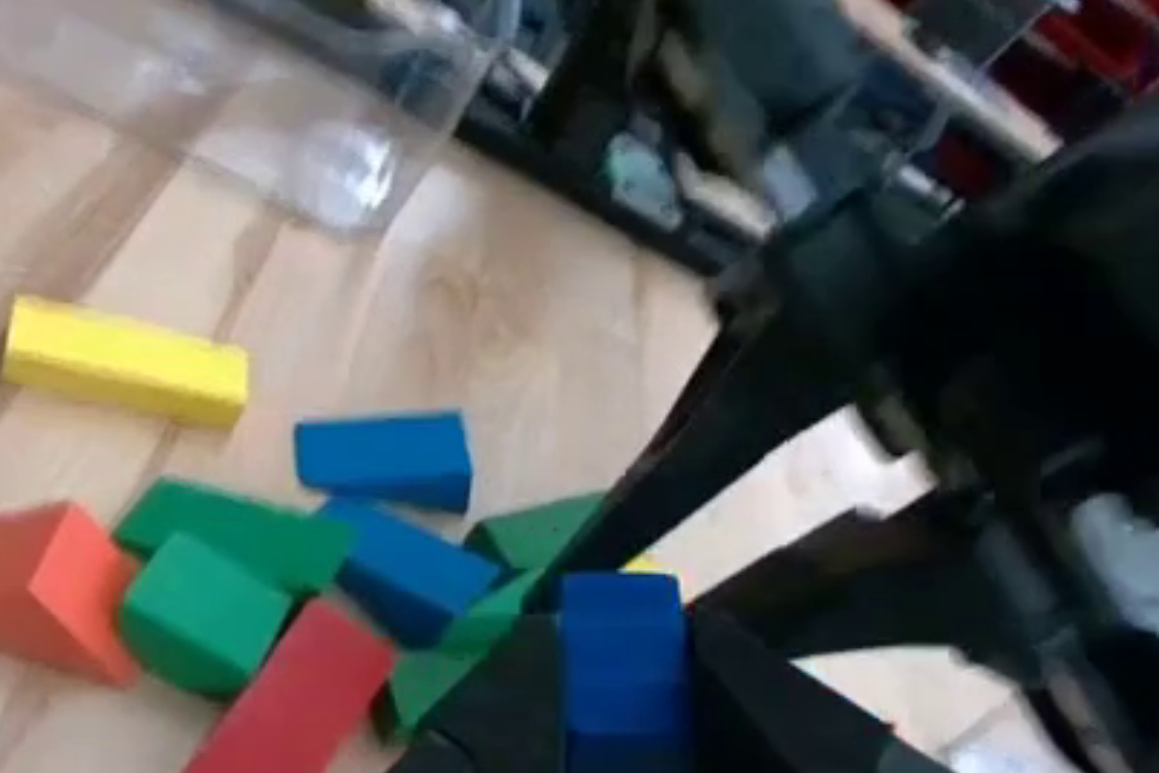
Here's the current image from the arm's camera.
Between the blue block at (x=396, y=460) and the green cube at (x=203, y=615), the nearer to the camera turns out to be the green cube.
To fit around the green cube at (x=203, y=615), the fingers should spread 1.5in.
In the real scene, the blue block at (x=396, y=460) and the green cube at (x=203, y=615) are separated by 4.1in, point to point.
